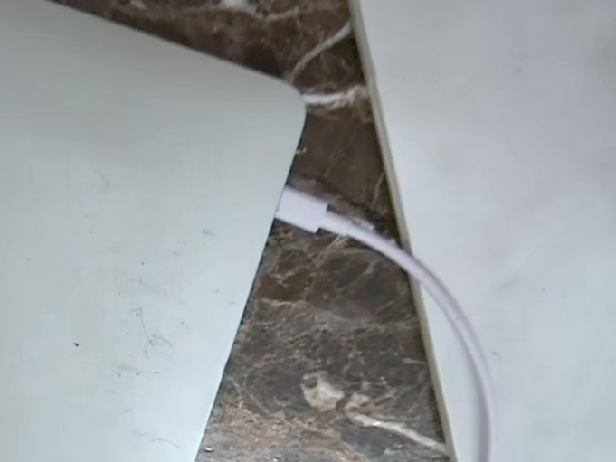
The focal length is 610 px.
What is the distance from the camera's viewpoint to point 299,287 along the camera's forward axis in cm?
23.1

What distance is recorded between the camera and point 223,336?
0.214 m

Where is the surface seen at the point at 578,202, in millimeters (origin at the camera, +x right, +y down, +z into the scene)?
(85, -6, 236)

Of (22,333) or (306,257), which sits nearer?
(22,333)

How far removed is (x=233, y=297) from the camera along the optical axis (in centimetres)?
21.3

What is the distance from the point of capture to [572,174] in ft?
0.767

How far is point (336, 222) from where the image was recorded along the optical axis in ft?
0.731

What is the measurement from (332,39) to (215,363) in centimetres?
11.0

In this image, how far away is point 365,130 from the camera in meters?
0.230

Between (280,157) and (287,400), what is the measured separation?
0.087 m

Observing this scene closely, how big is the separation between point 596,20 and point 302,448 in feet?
0.537

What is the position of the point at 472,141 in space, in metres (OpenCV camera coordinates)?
(0.049, -0.025, 0.225)

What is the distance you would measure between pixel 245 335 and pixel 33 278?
0.081 m

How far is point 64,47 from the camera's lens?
19.2 cm

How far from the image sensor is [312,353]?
0.770 ft

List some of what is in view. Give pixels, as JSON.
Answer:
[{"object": "white cord", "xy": [489, 409]}]

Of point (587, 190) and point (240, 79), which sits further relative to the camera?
point (587, 190)

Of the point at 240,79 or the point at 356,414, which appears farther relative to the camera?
the point at 356,414
